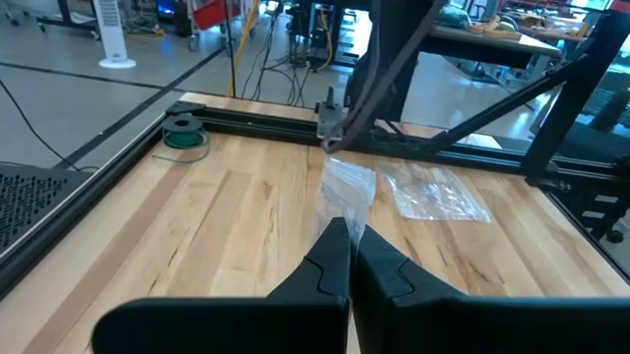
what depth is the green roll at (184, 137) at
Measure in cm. approximately 55.3cm
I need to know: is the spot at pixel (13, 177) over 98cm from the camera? no
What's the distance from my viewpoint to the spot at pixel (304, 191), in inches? approximately 19.9in
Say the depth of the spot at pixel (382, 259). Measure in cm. approximately 7.4cm
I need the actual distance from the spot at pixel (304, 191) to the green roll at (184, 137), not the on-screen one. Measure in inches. approximately 9.3in
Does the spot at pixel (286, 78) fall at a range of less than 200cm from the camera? no
